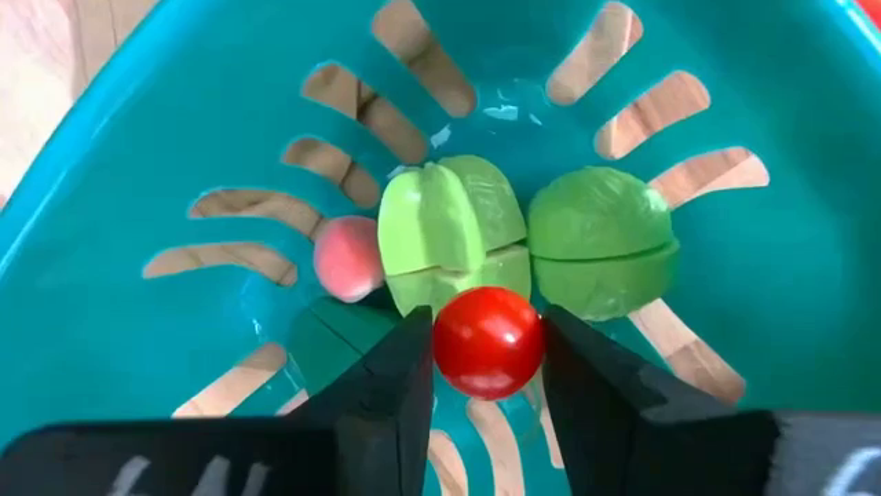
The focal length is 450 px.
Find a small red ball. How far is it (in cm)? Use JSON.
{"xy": [487, 338], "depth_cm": 9.3}
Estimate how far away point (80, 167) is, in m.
0.09
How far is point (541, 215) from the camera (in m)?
0.14
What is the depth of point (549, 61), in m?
0.16
